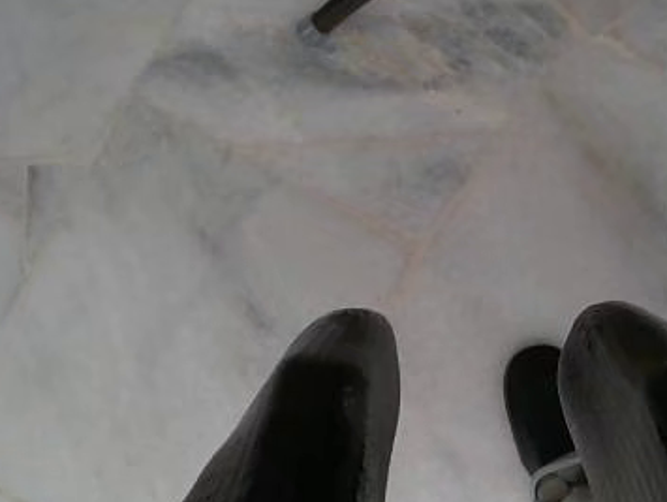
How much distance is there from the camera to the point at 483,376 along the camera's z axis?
0.656 m

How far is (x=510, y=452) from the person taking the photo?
2.112ft

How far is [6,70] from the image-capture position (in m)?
0.817

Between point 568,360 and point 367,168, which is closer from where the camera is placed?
point 568,360

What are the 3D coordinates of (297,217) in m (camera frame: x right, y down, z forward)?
(-0.031, -0.030, 0.713)

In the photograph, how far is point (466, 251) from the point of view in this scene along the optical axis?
67.3 cm

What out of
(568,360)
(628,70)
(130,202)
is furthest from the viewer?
(130,202)

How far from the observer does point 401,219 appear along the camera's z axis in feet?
2.264

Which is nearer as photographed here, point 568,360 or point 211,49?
point 568,360

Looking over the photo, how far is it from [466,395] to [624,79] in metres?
0.313

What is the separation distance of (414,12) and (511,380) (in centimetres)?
34.8

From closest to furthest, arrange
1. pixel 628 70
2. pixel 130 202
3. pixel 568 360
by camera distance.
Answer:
pixel 568 360
pixel 628 70
pixel 130 202

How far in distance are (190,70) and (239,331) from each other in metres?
0.256

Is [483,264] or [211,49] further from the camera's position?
[211,49]

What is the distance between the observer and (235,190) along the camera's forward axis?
731 mm

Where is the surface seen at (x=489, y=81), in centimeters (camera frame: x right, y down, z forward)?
(14.1, -15.3, 68.5)

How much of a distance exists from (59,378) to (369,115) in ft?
1.250

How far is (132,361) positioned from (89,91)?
10.57 inches

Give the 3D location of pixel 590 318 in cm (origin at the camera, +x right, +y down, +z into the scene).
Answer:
(3.3, 0.9, 9.4)

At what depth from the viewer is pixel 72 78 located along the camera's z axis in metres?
0.793

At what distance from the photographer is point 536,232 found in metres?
0.660

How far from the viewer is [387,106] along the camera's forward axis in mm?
705

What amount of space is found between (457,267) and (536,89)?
17.5 centimetres
